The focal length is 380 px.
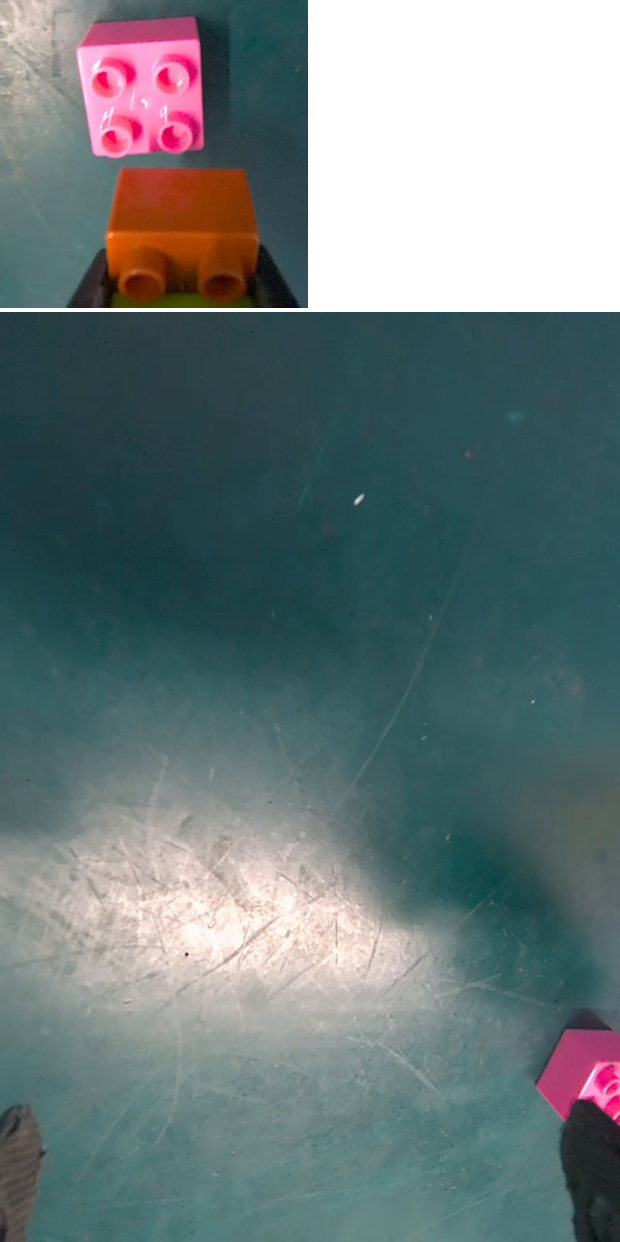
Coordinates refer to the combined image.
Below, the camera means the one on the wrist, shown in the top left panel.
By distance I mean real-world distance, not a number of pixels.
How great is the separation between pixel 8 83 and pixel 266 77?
0.269 feet

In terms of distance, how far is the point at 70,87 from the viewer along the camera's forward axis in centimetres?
12.0

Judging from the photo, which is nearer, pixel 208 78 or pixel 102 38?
pixel 102 38

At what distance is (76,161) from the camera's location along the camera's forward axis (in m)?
0.135

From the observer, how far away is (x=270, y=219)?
14.7 cm

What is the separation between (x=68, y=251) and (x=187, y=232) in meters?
0.089

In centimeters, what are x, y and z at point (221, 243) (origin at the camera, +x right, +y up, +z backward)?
(1.4, -1.6, -8.1)

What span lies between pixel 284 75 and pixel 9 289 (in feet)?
0.442

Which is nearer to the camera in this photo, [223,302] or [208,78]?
[223,302]

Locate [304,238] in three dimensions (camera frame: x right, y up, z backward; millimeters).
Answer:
(59, -29, -152)

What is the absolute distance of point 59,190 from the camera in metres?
0.142

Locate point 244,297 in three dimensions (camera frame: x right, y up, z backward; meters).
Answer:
(0.019, -0.027, -0.085)

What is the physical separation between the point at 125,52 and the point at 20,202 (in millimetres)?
77

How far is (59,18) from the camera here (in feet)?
0.353

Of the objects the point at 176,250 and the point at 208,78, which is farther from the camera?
the point at 208,78

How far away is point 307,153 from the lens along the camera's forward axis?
0.131 m

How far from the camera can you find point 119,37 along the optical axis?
0.318 feet

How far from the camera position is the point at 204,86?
11.8 cm

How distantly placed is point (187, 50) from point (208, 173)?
29mm

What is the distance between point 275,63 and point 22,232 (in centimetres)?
10.9

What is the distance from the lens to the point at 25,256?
0.523 feet
